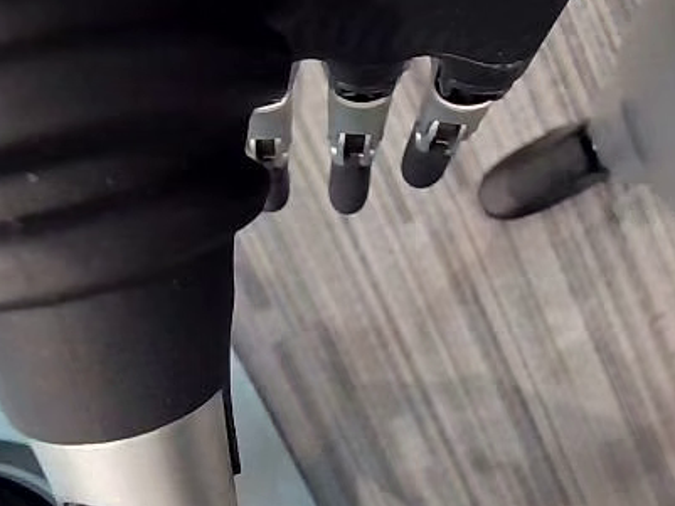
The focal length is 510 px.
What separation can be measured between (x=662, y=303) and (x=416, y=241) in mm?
250

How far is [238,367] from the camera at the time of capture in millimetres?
643

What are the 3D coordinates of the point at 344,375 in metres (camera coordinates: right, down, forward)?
(0.008, 0.159, 0.653)

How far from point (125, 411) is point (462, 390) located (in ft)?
1.99

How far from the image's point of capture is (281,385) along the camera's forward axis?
0.68 meters

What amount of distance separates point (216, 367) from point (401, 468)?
646mm

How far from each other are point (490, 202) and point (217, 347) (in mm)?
544

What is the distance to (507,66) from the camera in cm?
10.6

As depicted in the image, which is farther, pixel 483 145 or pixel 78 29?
pixel 483 145

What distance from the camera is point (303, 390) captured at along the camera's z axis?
2.200ft

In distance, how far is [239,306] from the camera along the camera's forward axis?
67.8 cm

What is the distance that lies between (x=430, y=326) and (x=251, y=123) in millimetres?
507

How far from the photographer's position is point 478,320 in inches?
23.85

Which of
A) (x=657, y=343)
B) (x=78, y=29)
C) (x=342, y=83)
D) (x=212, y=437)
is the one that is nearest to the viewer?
(x=78, y=29)

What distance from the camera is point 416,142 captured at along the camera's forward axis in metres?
0.17

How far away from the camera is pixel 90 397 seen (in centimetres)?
5.4

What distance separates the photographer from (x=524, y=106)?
0.57m

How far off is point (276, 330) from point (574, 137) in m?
0.39

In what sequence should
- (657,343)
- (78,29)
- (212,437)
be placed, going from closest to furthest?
(78,29) < (212,437) < (657,343)

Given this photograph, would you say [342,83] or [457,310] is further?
[457,310]

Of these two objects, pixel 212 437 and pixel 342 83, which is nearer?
pixel 212 437

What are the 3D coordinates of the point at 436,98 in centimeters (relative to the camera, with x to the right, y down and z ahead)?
(2.4, -3.8, 14.1)

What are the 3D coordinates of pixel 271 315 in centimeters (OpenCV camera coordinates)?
(-8.7, 8.2, 66.8)
